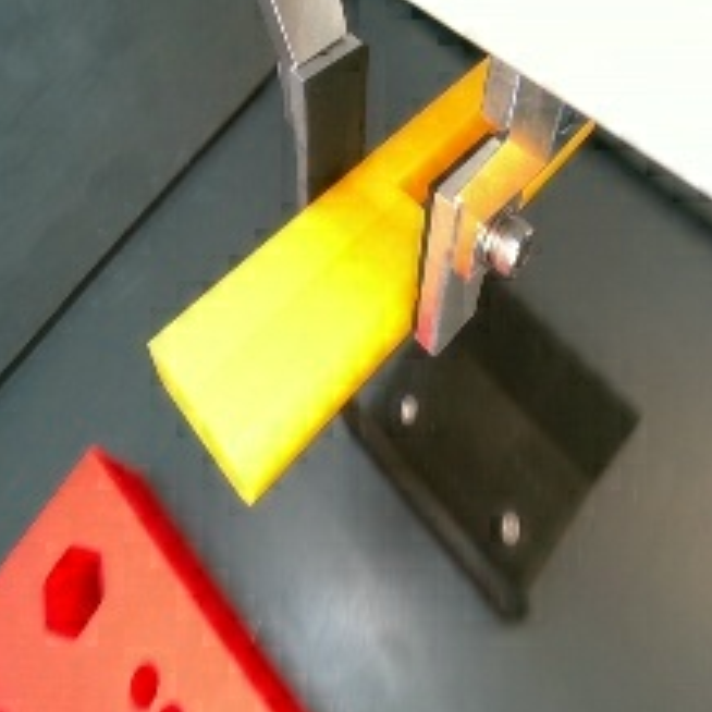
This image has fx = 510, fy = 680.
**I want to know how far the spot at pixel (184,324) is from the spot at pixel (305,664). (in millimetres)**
206

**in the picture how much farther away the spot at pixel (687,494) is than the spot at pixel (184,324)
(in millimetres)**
149

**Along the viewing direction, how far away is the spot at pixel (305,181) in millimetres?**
152

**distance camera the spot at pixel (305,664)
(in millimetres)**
286

